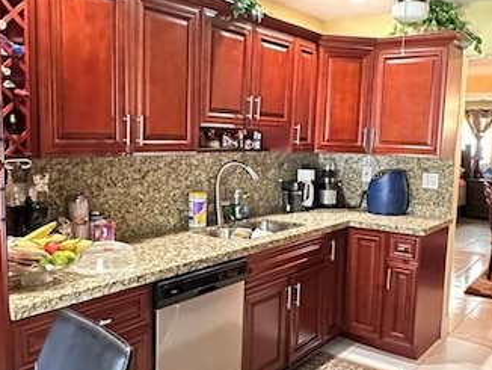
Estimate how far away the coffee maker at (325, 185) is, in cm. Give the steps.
Edges: (327, 167), (327, 208)
Real span ≈ 34.2 cm
Apparent span = 208 - 167 = 41 px
Focal length ≈ 500 px
Distance = focal length · real span / apparent span = 500 · 34.2 / 41 = 417.1 cm
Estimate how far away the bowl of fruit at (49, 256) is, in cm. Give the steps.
Edges: (8, 270), (89, 241)
Real span ≈ 33.4 cm
Apparent span = √((89 - 8)² + (270 - 241)²) = 86 px
Distance = focal length · real span / apparent span = 500 · 33.4 / 86 = 194.2 cm
